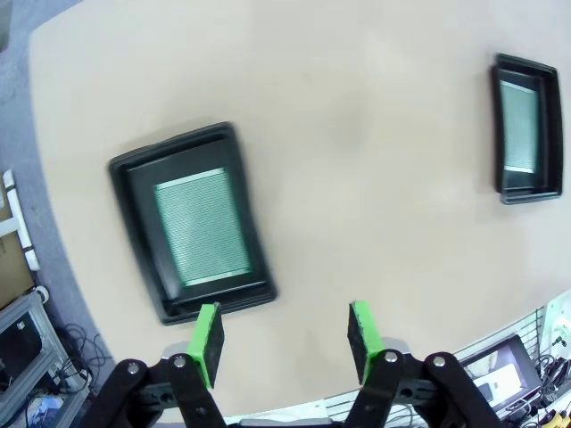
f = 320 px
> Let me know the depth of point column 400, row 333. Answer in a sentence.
The depth of point column 400, row 333 is 0.391 metres.
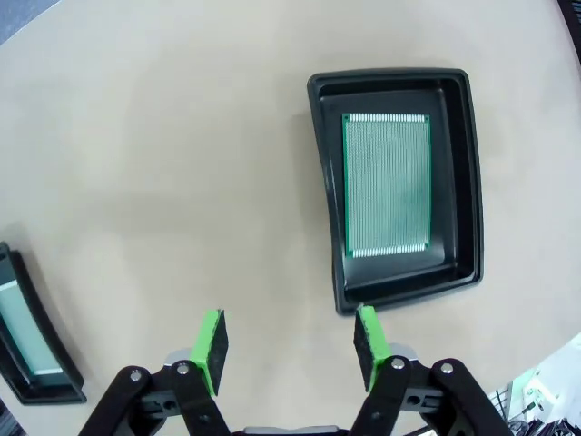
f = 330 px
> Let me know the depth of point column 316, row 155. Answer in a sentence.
The depth of point column 316, row 155 is 0.263 metres.
